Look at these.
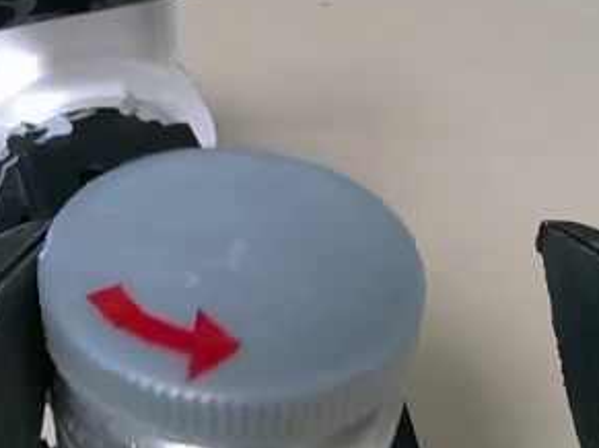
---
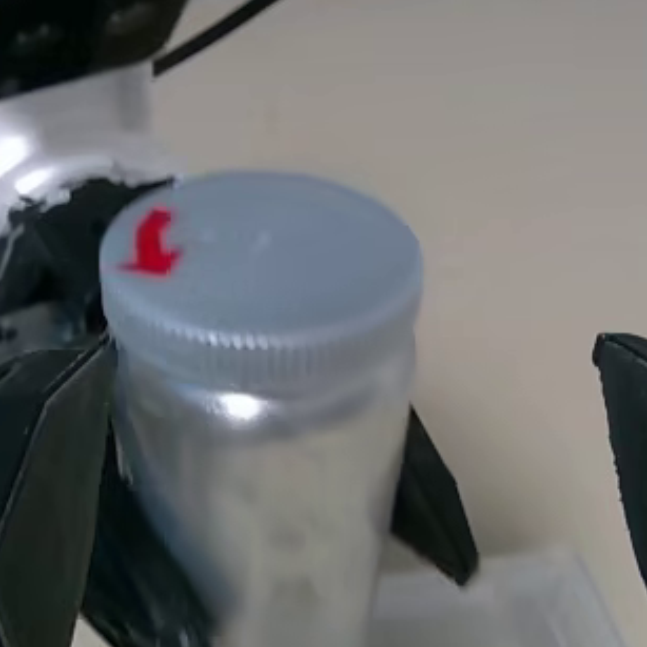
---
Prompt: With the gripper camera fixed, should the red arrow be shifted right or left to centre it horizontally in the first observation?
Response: right

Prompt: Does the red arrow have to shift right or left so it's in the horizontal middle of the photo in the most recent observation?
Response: right

